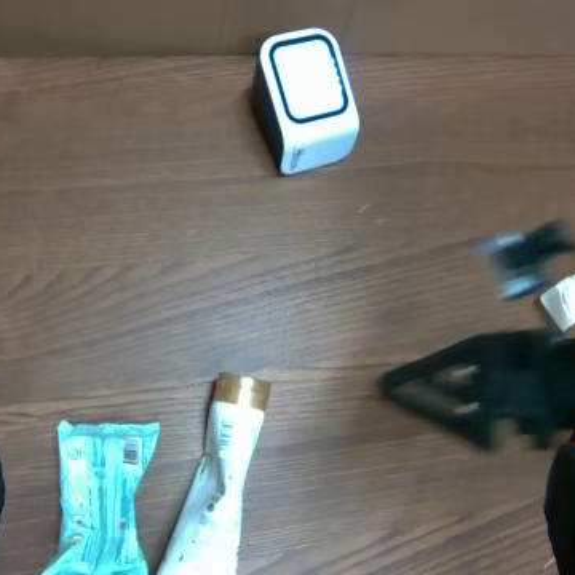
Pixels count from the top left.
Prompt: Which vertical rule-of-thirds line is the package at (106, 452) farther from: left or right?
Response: right

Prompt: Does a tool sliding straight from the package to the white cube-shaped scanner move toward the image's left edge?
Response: no

